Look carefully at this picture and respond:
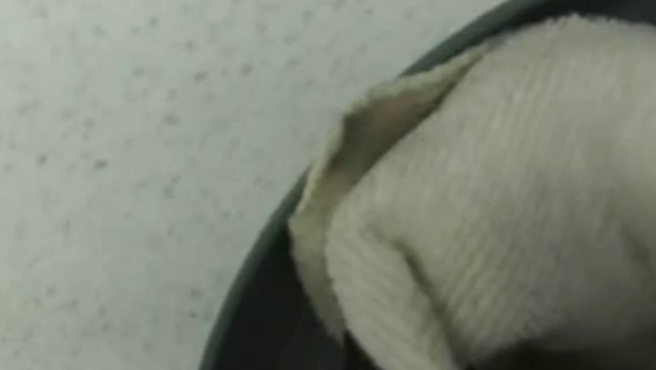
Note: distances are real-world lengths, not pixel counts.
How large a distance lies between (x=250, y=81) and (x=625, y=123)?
0.083 m

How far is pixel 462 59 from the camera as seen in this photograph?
0.169 meters

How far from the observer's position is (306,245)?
16.5cm

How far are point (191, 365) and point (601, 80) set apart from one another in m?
0.114

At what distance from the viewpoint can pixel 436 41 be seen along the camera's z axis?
0.698 feet

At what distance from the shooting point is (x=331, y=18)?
0.209 meters

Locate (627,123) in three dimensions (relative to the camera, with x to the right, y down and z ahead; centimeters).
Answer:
(4.9, -1.0, 16.2)

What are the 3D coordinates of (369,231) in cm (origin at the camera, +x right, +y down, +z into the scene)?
(0.7, 0.8, 15.5)

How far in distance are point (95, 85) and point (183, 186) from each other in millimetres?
30

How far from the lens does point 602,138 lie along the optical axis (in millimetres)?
162

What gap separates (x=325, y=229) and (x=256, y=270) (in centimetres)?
3.1

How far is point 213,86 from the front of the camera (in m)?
0.209

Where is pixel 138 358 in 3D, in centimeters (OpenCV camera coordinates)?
(-4.6, 4.2, 21.7)

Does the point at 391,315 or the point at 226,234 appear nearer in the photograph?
the point at 391,315

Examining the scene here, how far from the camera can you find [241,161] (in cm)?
21.2

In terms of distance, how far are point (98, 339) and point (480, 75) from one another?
0.364 ft

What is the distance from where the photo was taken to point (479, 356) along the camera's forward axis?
0.157 meters

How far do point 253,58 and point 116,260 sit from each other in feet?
0.186

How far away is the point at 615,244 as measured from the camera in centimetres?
16.3

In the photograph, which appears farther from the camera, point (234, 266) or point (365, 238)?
point (234, 266)

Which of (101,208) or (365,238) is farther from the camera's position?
(101,208)
